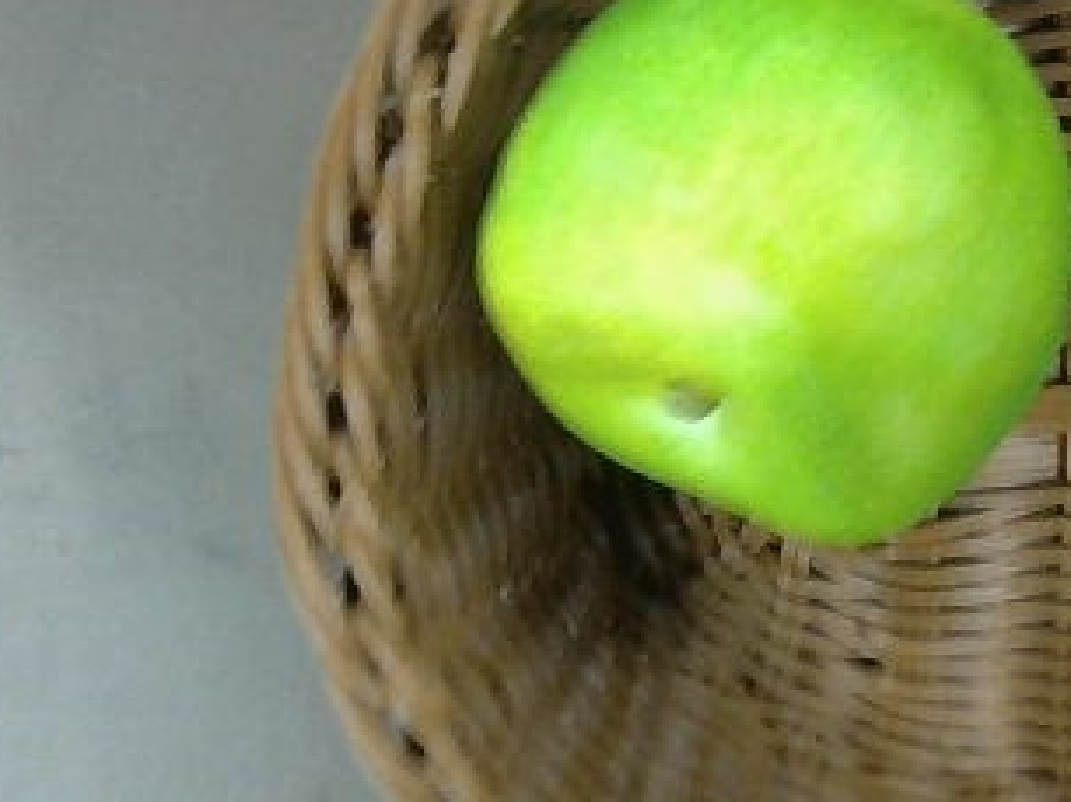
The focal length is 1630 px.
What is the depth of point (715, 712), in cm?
29.2
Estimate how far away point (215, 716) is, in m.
0.312
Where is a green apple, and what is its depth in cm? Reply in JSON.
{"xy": [782, 218], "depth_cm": 20.4}
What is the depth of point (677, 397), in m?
0.216
